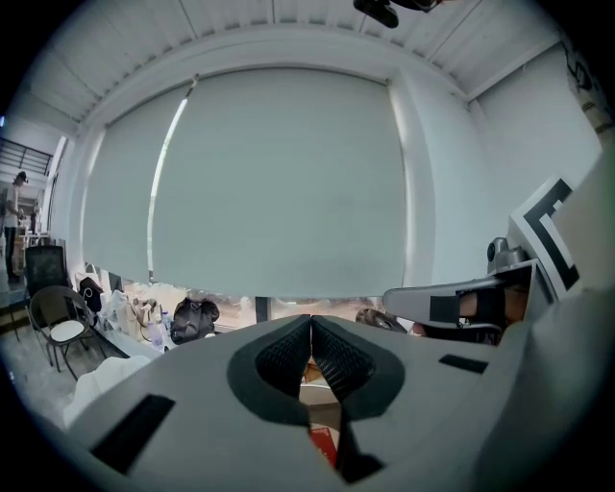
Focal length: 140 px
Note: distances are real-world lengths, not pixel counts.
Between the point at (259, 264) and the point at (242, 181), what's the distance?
18.8 in
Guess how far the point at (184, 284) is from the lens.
28.3 in
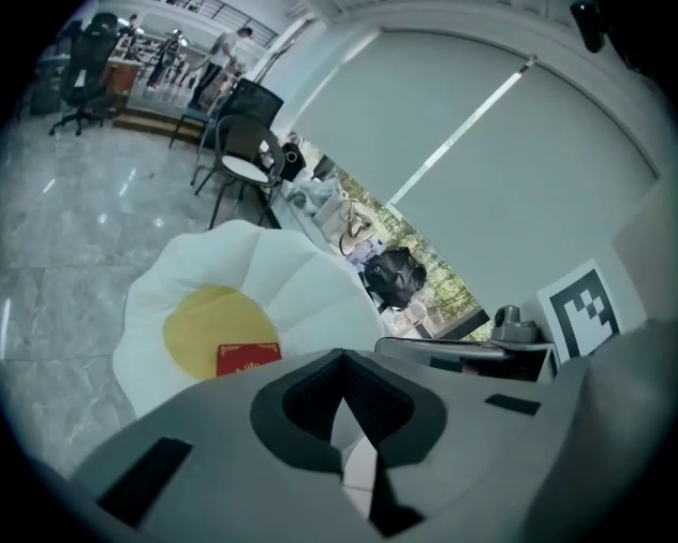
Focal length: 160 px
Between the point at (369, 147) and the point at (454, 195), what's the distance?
26.6 in
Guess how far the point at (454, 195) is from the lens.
27.8 in
